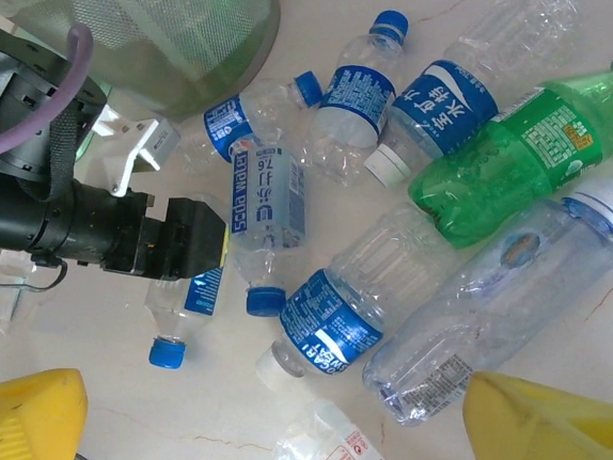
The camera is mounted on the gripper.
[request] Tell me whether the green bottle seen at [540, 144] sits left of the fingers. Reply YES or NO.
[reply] NO
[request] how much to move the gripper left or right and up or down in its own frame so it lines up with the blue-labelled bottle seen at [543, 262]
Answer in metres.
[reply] right by 0.149 and down by 0.041
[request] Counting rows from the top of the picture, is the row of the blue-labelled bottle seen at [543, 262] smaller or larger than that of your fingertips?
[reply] smaller
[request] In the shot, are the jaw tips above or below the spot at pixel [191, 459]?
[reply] above
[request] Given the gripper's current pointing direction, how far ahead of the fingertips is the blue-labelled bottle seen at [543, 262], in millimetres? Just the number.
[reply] 133
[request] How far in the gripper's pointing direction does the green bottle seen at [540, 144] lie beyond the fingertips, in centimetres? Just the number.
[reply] 17.1
